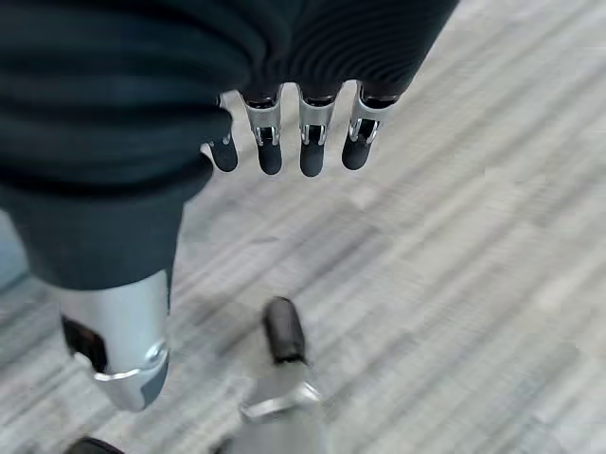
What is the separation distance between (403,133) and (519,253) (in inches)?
12.37

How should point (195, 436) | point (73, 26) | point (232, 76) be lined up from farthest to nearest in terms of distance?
point (195, 436) > point (232, 76) > point (73, 26)

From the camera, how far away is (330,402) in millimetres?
518

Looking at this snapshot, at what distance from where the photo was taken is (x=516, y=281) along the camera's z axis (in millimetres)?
552

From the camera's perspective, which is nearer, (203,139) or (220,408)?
(203,139)

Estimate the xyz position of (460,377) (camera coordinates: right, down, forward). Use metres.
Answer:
(0.302, 0.239, 0.524)

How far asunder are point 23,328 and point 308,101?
2.196ft

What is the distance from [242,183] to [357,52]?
533 mm

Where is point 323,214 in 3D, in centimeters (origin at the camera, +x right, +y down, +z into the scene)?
(6.9, -5.2, 57.9)

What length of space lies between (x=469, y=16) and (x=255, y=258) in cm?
70.8

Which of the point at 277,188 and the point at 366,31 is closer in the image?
the point at 366,31

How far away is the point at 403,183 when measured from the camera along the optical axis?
1.927 feet

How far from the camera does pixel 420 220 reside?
574 millimetres

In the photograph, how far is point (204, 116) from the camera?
64 mm

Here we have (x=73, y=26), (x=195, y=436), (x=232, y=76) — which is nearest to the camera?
(x=73, y=26)

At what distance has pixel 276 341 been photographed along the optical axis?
0.48 m

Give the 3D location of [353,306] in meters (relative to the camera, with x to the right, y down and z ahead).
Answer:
(0.120, 0.121, 0.548)

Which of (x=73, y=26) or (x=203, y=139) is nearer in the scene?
(x=73, y=26)

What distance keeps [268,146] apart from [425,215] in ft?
1.59

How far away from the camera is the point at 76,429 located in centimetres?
49.8

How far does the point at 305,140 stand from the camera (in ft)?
0.52

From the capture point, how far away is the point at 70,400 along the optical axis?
50.7 centimetres

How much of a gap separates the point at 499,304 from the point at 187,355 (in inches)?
22.36
